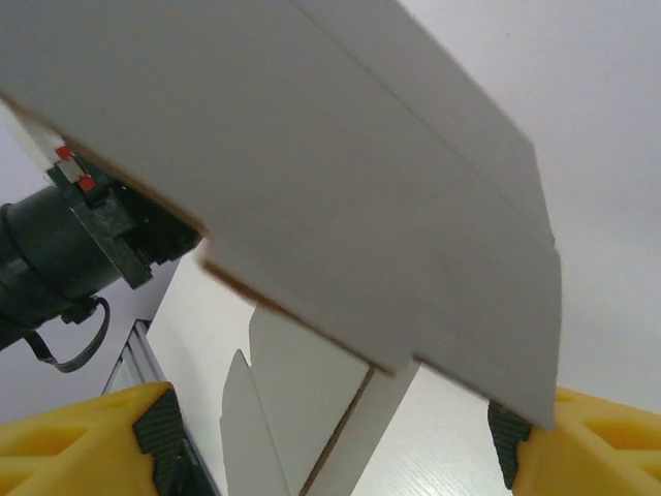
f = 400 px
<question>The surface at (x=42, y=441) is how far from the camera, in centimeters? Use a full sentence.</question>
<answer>From where the picture was taken, the surface at (x=42, y=441) is about 7.1 centimeters away.</answer>
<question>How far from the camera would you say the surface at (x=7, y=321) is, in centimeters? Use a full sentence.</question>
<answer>The range from the camera to the surface at (x=7, y=321) is 17.3 centimeters.</answer>
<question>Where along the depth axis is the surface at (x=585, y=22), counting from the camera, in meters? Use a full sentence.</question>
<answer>The depth of the surface at (x=585, y=22) is 0.291 meters.</answer>
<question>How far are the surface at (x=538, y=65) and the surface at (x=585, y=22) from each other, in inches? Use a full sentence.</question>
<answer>Between the surface at (x=538, y=65) and the surface at (x=585, y=22), the distance is 1.5 inches.</answer>
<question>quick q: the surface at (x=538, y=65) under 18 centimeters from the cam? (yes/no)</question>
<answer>no</answer>
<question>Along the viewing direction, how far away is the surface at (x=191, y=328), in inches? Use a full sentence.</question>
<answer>The z-distance from the camera to the surface at (x=191, y=328) is 22.5 inches.</answer>
